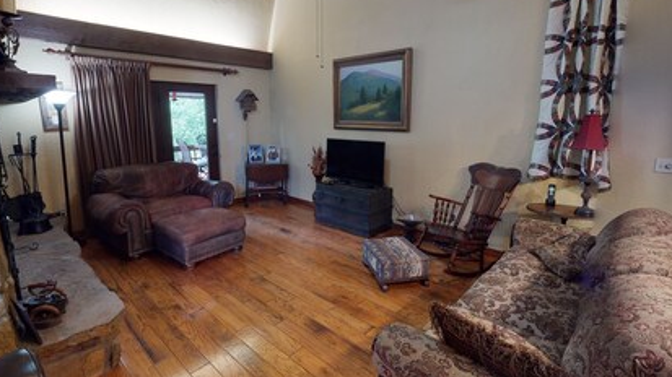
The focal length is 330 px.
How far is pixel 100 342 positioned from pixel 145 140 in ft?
9.55

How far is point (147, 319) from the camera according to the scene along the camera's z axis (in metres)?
2.29

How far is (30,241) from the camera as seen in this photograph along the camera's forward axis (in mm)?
2622

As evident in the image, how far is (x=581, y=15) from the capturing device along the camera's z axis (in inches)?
103

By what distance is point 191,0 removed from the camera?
3864 mm

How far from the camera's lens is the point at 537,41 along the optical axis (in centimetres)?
289

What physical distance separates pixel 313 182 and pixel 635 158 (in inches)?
139

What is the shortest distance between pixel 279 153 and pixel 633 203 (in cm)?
416

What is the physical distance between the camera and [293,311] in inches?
96.7

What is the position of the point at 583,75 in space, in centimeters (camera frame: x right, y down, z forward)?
(192, -92, 266)

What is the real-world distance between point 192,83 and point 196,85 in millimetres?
48

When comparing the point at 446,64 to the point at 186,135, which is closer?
the point at 446,64

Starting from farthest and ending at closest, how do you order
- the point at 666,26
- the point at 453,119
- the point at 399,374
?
1. the point at 453,119
2. the point at 666,26
3. the point at 399,374

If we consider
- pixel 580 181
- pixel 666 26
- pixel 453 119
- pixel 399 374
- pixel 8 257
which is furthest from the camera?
pixel 453 119

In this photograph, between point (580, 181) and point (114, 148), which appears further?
point (114, 148)

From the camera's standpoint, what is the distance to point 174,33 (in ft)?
13.1

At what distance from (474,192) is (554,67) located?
125 cm

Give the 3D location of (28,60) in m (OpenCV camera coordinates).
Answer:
(-3.18, -1.33, 3.04)

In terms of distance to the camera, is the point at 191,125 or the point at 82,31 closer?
the point at 82,31

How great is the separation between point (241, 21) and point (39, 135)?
2896 mm

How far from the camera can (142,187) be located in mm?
3609

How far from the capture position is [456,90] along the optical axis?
3.39 m

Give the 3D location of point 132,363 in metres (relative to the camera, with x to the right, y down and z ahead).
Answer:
(-1.20, 1.00, 1.91)
